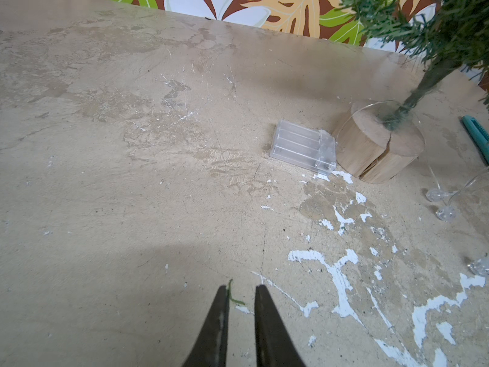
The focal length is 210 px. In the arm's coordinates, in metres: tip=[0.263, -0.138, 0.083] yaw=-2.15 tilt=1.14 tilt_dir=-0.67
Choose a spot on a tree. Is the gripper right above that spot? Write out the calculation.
Tree: at (478, 32)
Going straight down, the gripper lands at: (222, 318)
Gap right in the picture ≈ 0.164 m
Gap up in the picture ≈ 0.158 m
Picture right, in the arm's axes = (cos(yaw), sin(yaw)) = (cos(-2.15), sin(-2.15)) = (-0.547, -0.837)
Picture up, in the arm's axes = (-sin(yaw), cos(yaw)) = (0.837, -0.547)
Move = gap right * picture right + gap up * picture up = 0.164 * (-0.547, -0.837) + 0.158 * (0.837, -0.547) = (0.043, -0.224) m
Target = tip + move = (0.263, -0.138) + (0.043, -0.224) = (0.306, -0.362) m
Distance to move = sqrt(0.043^2 + (-0.224)^2) = 0.228 m
Lined up (within 0.02 m)? 0.228 >= 0.02, so no
